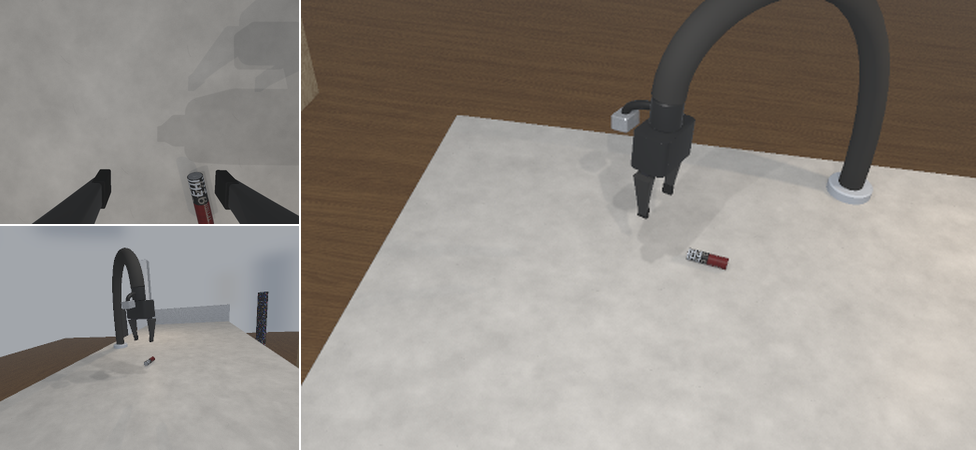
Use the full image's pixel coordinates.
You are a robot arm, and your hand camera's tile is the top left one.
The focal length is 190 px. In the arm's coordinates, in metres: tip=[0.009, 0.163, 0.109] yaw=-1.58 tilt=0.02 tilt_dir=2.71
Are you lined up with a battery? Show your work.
Battery: pixel (199, 198)
Going straight down, the gripper lands at: (157, 135)
Offset right in the picture ≈ 0.056 m
Offset up in the picture ≈ -0.077 m
Picture right, in the arm's axes = (cos(yaw), sin(yaw)) = (cos(-1.58), sin(-1.58)) = (-0.009, -1.000)
Picture up, in the arm's axes = (-sin(yaw), cos(yaw)) = (1.000, -0.009)
Move = offset right × picture right + offset up × picture up = 0.056 × (-0.009, -1.000) + (-0.077) × (1.000, -0.009) = (-0.078, -0.055) m
Goal = tip + move = (0.009, 0.163) + (-0.078, -0.055) = (-0.069, 0.108) m
Distance to move = √((-0.078)² + (-0.055)²) = 0.095 m
Lined up (within 0.02 m)? 0.095 ≥ 0.02, so no
